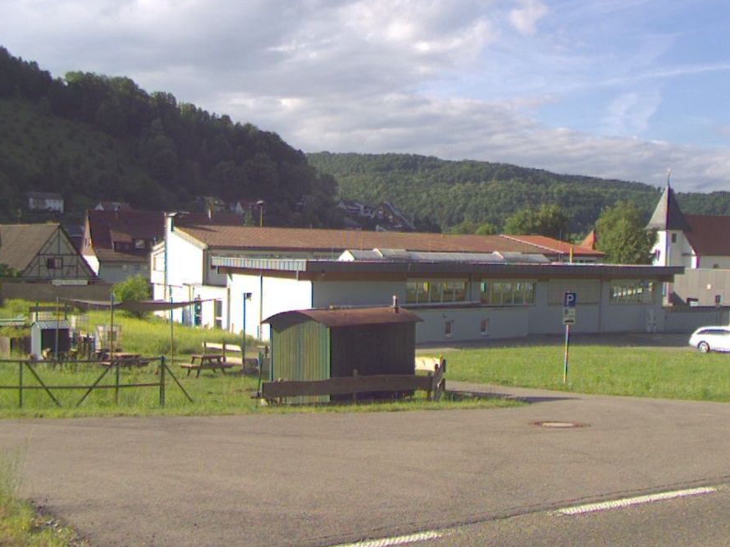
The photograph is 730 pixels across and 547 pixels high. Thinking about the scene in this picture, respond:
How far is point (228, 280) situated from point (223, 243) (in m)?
6.32

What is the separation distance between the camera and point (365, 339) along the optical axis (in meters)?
18.3

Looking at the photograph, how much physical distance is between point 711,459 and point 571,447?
134 cm

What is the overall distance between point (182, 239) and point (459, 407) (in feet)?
183

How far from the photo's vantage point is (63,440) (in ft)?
30.8

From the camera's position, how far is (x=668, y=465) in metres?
7.85

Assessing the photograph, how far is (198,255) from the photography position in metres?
63.9

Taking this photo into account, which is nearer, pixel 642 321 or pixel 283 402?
pixel 283 402

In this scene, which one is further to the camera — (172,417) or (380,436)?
(172,417)

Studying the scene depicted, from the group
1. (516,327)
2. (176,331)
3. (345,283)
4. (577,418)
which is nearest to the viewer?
(577,418)

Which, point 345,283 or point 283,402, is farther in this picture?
point 345,283

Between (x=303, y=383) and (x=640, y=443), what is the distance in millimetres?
8625

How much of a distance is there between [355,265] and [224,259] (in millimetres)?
12900

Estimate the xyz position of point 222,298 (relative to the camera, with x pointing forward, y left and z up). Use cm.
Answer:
(5955, 1048, -174)

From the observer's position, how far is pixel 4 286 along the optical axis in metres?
75.6

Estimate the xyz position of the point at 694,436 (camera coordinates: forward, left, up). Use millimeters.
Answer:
(9953, -3784, -1828)

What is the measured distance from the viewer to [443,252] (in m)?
61.3

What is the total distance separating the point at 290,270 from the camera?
168ft

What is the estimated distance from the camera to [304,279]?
49.3m

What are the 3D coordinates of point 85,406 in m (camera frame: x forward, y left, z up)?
(13.27, 4.65, -2.12)

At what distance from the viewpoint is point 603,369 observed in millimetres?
28001

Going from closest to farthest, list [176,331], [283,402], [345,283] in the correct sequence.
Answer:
[283,402], [176,331], [345,283]

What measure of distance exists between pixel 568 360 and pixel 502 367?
3.85m
